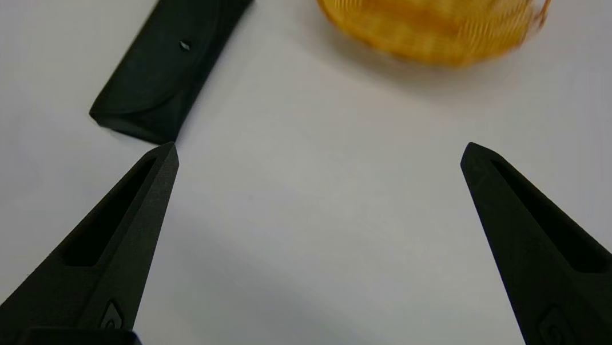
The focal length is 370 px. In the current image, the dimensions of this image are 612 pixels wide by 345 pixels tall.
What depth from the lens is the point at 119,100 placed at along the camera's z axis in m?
0.298

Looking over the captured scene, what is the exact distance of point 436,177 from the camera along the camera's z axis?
0.305 m

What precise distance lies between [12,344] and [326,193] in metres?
0.254

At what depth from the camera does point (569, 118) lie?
314 mm

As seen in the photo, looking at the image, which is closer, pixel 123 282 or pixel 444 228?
pixel 123 282

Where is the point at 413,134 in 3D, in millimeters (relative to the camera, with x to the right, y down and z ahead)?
(89, -32, 315)

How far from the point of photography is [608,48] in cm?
33.0

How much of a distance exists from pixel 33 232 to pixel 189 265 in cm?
14.3

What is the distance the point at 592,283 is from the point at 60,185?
14.25 inches

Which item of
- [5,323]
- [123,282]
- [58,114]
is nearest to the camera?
[5,323]

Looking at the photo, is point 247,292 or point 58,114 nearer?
point 247,292

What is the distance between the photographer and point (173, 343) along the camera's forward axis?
0.275 m

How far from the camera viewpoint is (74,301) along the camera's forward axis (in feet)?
0.220

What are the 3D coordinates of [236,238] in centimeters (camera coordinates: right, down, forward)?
(-5.6, 5.3, 29.6)

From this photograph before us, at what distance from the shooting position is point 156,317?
28.1cm

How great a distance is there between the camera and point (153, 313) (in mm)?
281

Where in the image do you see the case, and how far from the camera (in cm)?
(169, 58), 31.0 cm

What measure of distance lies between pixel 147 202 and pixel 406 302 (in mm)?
235
